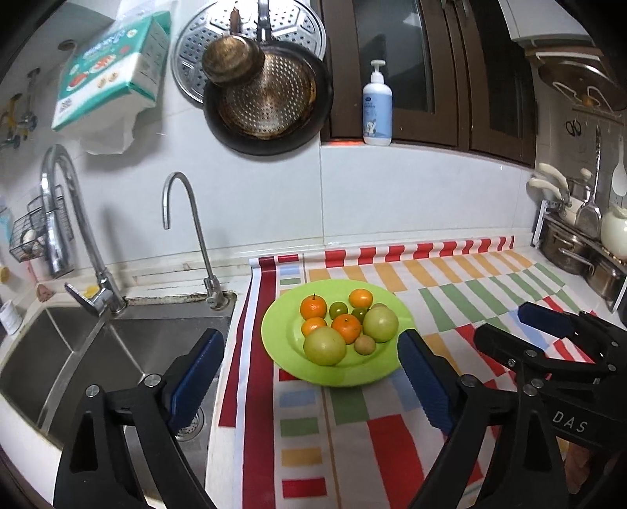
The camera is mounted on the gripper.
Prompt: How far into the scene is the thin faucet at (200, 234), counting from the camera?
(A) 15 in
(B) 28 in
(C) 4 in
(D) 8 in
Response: A

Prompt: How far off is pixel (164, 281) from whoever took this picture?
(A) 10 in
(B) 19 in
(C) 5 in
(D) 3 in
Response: B

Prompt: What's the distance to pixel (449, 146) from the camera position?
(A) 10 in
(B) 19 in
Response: B

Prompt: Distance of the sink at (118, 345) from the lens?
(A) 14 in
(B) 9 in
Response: A

